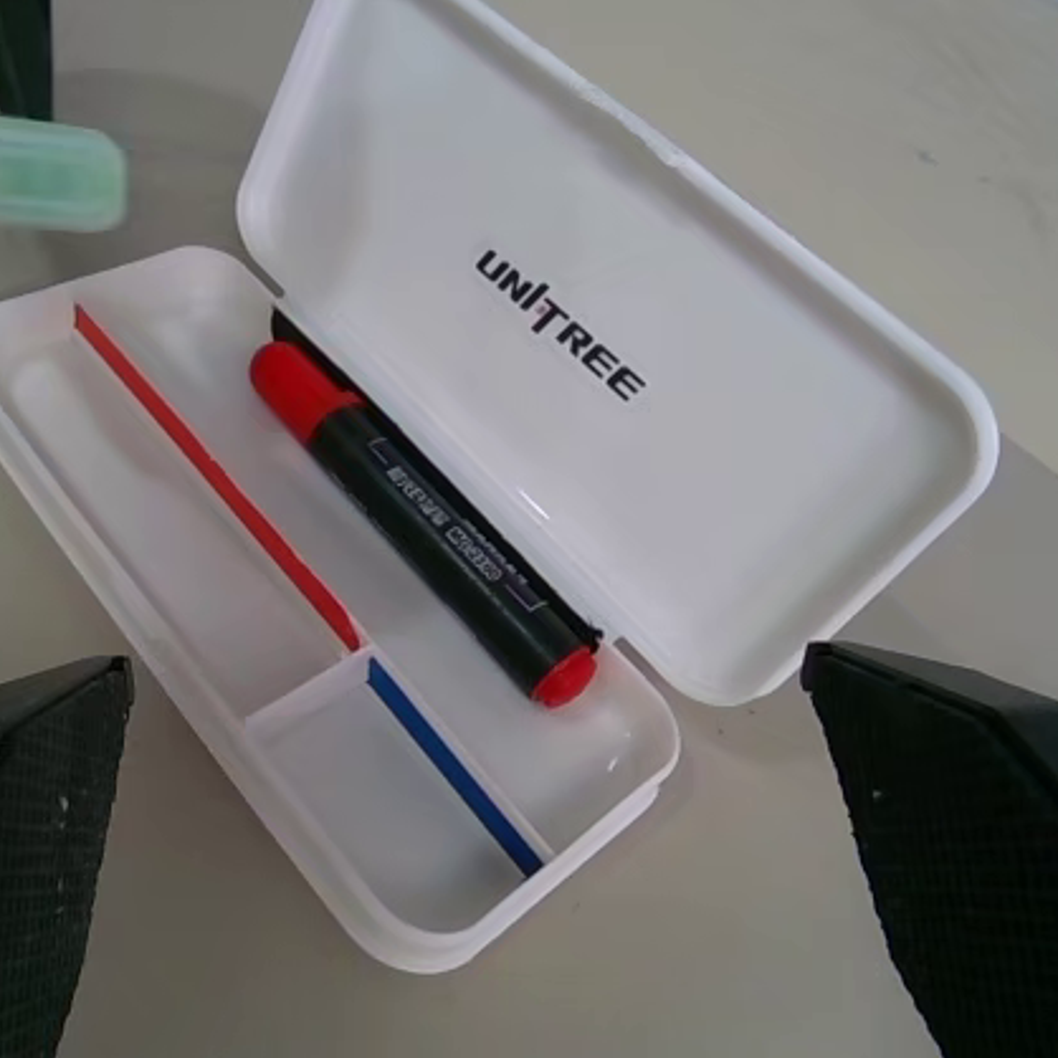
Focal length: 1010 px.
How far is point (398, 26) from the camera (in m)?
0.258
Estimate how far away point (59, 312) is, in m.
0.285
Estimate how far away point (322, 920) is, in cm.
20.8
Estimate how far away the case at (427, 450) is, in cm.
22.7
